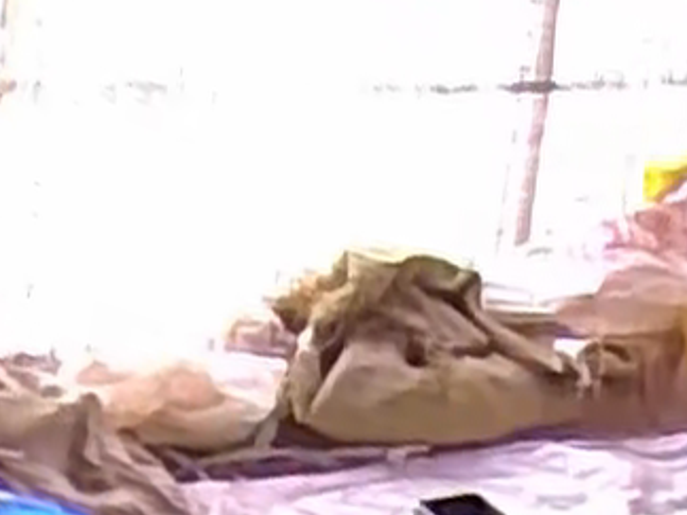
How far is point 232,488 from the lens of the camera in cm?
169.0

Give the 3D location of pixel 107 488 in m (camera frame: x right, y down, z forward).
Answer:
(-0.228, 0.223, 1.553)

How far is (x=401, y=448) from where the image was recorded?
179.2 cm

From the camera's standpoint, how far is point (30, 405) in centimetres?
150.5

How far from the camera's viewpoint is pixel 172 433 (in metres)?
1.76

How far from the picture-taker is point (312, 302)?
1910 millimetres

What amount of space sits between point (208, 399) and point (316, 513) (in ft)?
0.59

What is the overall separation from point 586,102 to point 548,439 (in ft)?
1.30

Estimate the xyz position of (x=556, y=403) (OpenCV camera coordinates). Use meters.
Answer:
(0.250, 0.171, 1.879)

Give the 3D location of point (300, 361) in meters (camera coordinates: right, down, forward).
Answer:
(-0.050, 0.120, 1.859)

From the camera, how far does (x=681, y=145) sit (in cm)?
199.1

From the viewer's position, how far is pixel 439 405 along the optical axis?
1.83 meters

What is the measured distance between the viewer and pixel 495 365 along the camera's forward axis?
1.88 meters

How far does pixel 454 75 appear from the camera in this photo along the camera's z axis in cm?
178.8
